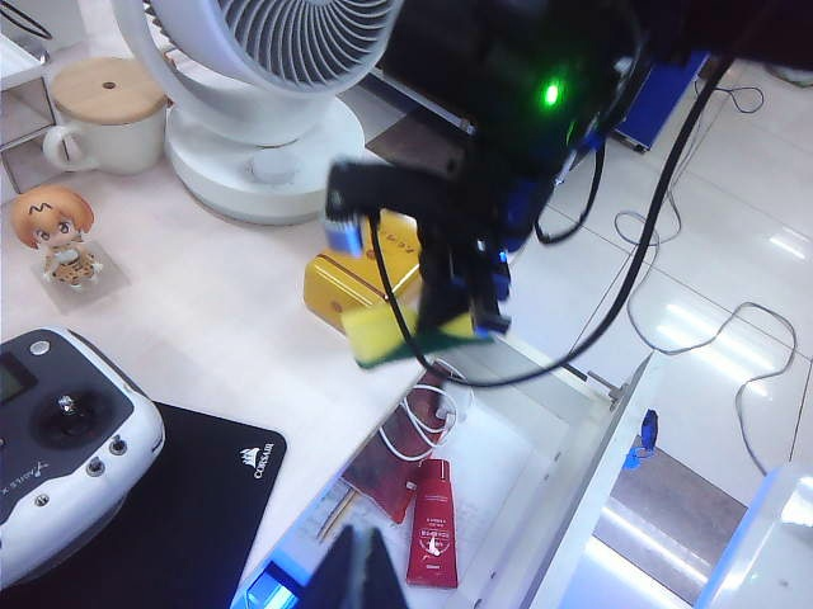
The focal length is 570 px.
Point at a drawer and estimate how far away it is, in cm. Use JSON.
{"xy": [578, 496], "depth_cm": 53.8}
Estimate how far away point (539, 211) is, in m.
0.340
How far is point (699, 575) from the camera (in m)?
1.278
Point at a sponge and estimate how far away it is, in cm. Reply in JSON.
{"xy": [395, 333], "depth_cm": 39.5}
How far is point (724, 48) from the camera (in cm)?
24.7
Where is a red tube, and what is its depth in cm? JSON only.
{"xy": [435, 539], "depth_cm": 59.2}
